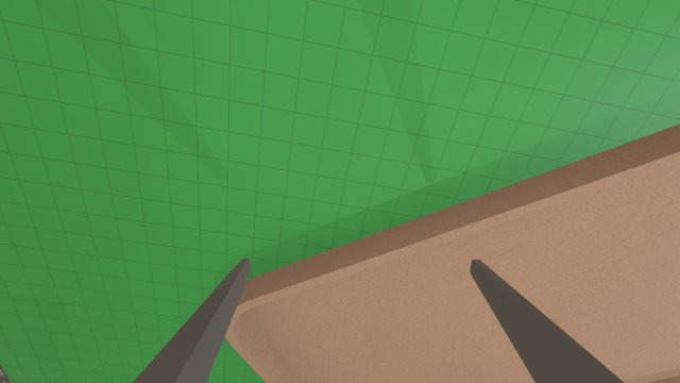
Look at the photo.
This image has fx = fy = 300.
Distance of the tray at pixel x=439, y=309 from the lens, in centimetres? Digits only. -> 17.8
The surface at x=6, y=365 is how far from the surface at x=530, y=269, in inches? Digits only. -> 13.6
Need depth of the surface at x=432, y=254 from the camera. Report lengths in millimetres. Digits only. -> 159
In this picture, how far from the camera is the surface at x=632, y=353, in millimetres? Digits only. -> 199
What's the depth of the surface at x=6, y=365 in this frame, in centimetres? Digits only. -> 20.3
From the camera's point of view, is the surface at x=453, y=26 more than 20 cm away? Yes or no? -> No
